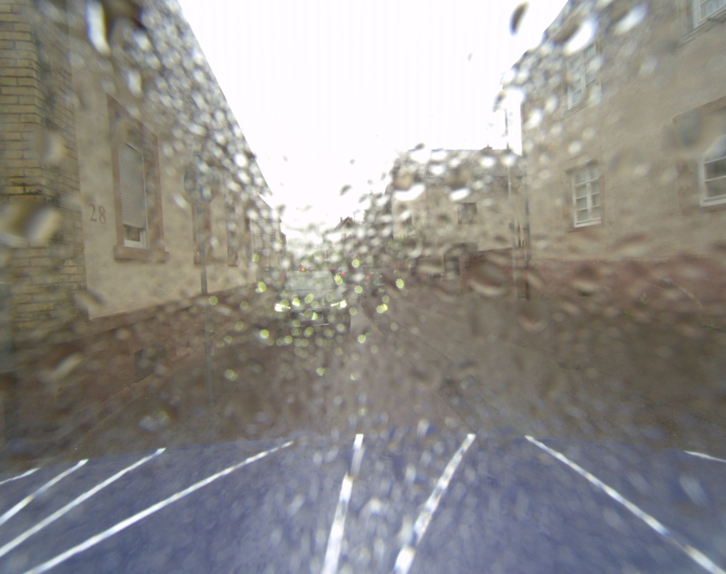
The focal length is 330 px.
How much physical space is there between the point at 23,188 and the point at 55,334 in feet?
4.36

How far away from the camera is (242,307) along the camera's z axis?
10987mm

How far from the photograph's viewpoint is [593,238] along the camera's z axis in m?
7.71

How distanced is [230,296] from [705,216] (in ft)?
33.5

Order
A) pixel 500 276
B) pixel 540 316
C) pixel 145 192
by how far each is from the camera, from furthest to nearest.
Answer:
pixel 500 276 → pixel 540 316 → pixel 145 192

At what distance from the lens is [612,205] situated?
7094 mm

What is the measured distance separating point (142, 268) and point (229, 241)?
19.7ft

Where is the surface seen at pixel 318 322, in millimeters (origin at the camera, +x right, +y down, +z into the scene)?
(-935, 736, 7079)

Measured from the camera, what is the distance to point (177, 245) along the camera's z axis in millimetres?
6061

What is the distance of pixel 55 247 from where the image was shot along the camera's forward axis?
313 centimetres

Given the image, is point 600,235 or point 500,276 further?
point 500,276

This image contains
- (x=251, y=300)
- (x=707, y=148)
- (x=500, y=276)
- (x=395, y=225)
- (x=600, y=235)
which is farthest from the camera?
(x=395, y=225)

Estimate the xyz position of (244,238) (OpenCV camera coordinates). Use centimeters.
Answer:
(-443, -184, 1229)

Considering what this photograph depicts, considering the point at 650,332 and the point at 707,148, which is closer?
the point at 707,148

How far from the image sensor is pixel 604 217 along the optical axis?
7.36m

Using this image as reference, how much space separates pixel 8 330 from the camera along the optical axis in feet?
9.33

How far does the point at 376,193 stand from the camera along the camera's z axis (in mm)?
29499

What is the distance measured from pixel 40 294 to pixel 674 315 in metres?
9.04

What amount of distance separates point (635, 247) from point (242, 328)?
9623mm

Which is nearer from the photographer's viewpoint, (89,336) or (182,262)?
(89,336)

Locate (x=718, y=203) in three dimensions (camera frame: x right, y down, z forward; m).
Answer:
(6.16, -1.46, 5.70)

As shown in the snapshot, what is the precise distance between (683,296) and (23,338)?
9041 mm

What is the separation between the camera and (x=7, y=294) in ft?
9.28
